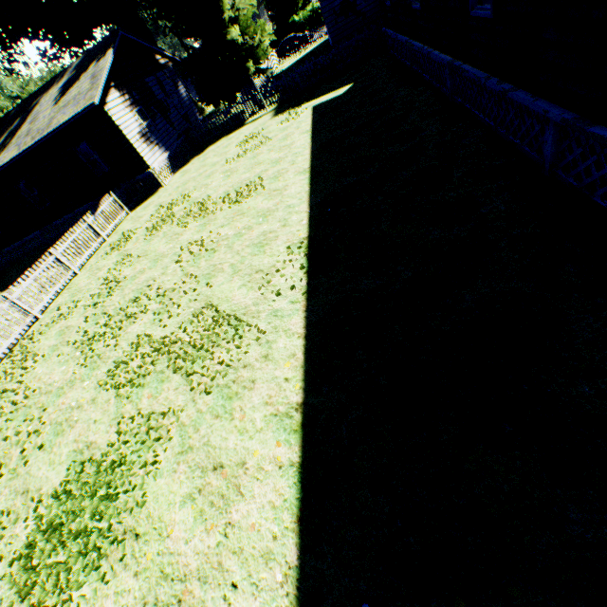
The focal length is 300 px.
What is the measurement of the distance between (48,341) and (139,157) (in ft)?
37.0

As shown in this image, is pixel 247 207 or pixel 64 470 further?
pixel 247 207

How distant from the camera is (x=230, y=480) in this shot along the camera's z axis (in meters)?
3.75

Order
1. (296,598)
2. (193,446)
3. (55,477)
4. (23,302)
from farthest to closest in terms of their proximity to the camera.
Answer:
(23,302) → (55,477) → (193,446) → (296,598)

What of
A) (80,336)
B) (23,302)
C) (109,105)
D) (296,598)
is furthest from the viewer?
(109,105)

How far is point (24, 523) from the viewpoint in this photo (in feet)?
15.5

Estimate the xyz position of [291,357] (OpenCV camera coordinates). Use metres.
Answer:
(-0.18, 0.82, 4.67)

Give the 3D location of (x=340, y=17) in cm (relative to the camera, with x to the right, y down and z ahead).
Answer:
(211, -1612, 1711)

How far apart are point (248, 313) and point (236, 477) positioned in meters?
2.90

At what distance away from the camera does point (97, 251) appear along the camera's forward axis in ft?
45.8

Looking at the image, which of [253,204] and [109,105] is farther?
[109,105]

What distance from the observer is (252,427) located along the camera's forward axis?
4129mm

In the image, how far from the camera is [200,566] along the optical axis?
3.25 m

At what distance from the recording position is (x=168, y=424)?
15.7ft

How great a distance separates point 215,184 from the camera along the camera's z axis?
13.0 metres

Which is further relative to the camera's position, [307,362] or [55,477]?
[55,477]

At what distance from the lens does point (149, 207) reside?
50.7 ft

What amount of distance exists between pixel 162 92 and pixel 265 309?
2113cm

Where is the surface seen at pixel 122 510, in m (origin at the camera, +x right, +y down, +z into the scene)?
(-2.46, 2.82, 4.12)

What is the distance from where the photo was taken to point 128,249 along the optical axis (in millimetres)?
12062

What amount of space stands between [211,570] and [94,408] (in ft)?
14.0

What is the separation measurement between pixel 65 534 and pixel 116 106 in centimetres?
1822

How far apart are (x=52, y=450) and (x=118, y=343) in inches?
94.5
